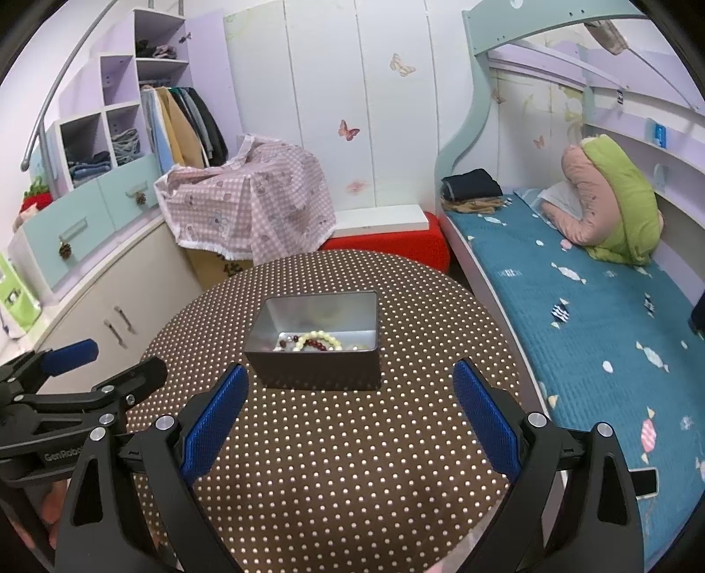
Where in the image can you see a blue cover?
(594,318)

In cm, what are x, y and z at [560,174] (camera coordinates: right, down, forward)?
(144.9, -81.3, 130.5)

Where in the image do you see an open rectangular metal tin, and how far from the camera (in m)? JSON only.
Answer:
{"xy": [315, 368], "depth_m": 0.273}

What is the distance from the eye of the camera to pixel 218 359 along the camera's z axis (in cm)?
35.8

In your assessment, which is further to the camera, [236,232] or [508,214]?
[508,214]

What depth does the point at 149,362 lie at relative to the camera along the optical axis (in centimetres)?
12.0

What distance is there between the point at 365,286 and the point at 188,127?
4.271 feet

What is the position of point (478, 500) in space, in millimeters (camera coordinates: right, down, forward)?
(116, 184, 169)

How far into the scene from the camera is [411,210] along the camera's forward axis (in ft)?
5.08

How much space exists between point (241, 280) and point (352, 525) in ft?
1.57

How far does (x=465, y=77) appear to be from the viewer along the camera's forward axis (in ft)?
3.59

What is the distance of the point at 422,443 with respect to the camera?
232 millimetres

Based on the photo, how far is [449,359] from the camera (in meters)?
0.31

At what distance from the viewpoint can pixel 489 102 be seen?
1.13m

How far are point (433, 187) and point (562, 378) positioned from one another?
4.497 feet

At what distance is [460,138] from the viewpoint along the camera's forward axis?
4.321 ft

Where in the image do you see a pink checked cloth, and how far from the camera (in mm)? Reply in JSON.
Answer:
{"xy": [250, 198], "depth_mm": 883}

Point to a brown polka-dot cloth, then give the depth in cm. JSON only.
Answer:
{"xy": [334, 462], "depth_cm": 22.8}

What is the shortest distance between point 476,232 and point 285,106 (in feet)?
4.15

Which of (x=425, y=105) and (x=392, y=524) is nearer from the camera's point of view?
(x=392, y=524)

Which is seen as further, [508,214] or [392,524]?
[508,214]
